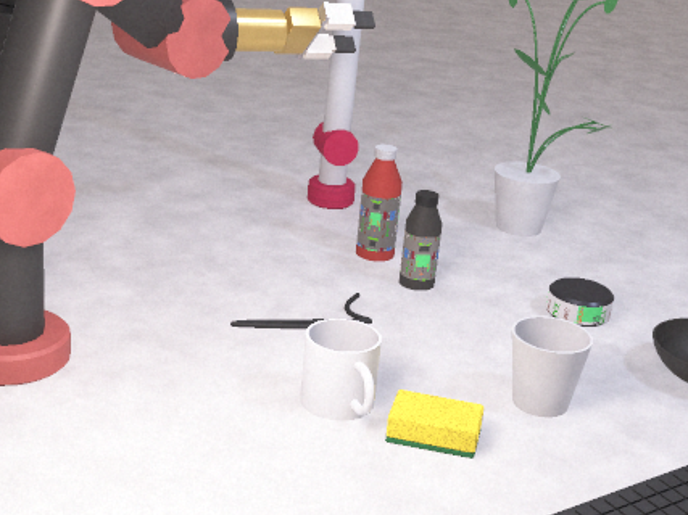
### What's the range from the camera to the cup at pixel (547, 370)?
4.0 feet

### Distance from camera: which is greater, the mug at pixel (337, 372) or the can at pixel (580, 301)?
The can

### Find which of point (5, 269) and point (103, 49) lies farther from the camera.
Point (103, 49)

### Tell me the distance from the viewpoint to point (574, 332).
4.2 feet

